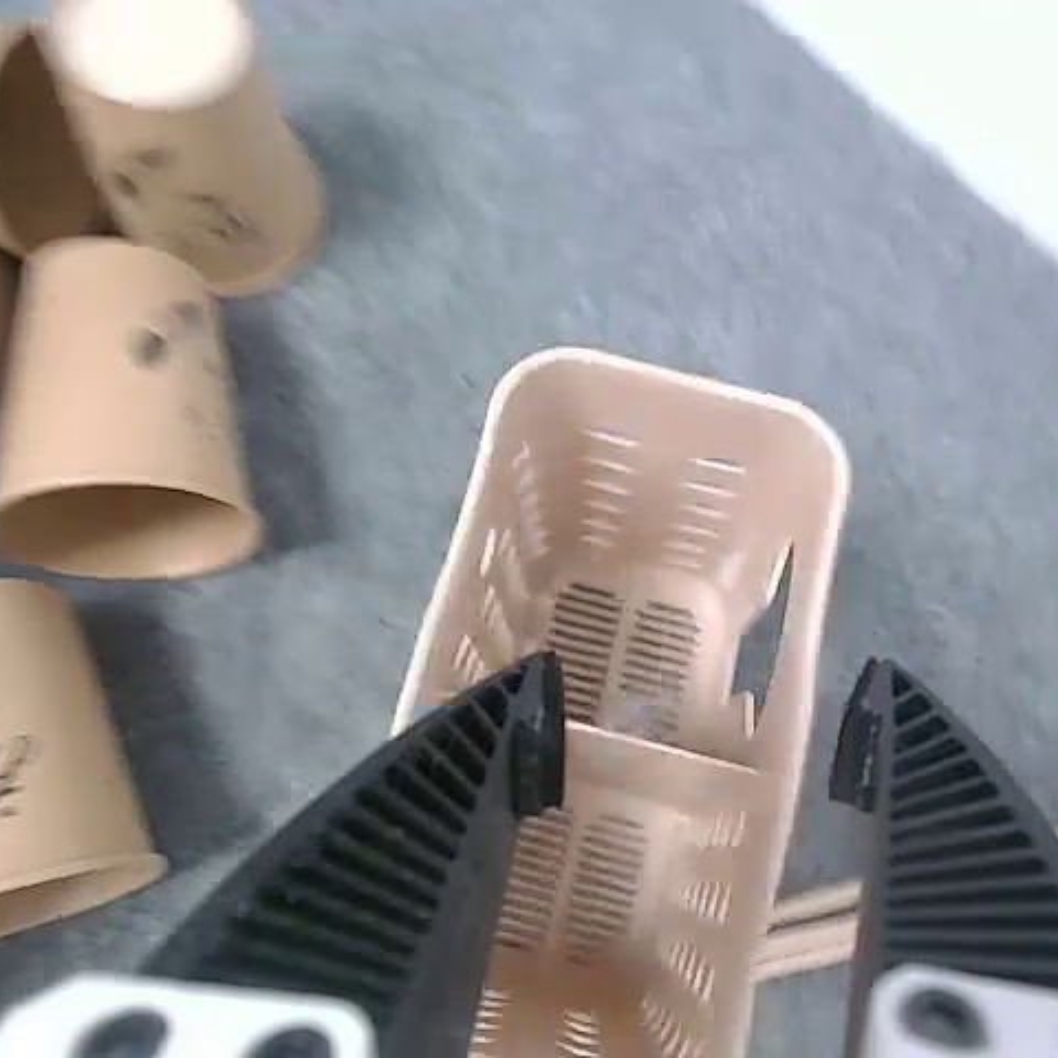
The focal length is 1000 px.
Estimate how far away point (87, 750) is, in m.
0.29
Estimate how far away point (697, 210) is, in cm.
43.7
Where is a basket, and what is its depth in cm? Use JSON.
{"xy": [609, 926], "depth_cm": 32.3}
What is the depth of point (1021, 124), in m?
0.41
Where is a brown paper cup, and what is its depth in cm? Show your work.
Position in the image: (144, 424)
Edge pixels: (119, 241), (119, 576)
Span in pixels = 576 − 241 = 335 px
Actual span ≈ 11.3 cm
Distance from the camera = focal length × actual span / span in pixels = 1000 × 11.3 / 335 = 33.7 cm
